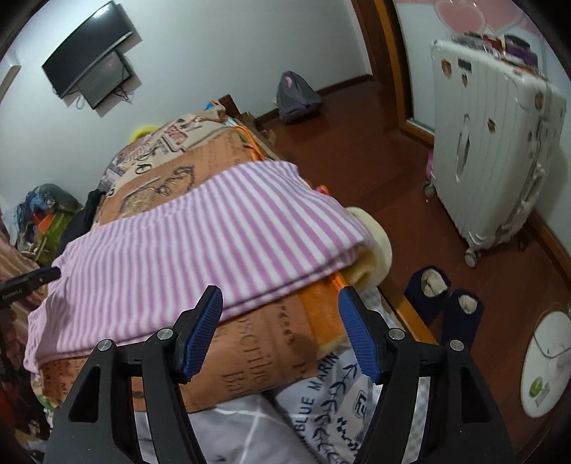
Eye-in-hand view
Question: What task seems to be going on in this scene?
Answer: A piece of fabric or clothing seems to be being laid out or folded.

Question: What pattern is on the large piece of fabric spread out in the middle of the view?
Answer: It has thin pink and white stripes.

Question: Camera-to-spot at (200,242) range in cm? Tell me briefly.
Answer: Measured from the camera, the spot at (200,242) is 22.4cm away.

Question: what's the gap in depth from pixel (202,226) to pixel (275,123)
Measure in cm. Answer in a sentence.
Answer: Relative to the camera, pixel (275,123) is deeper than pixel (202,226) by 136.3cm.

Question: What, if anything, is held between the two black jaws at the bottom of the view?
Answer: Nothing appears to be held, as the jaws are spread open.

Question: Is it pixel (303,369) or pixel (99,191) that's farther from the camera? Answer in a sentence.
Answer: Checking pixel (303,369) against pixel (99,191), the farther from the camera turns out to be pixel (99,191).

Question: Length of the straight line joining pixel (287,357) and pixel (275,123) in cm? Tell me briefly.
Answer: Going straight from pixel (287,357) to pixel (275,123) covers 176.2cm.

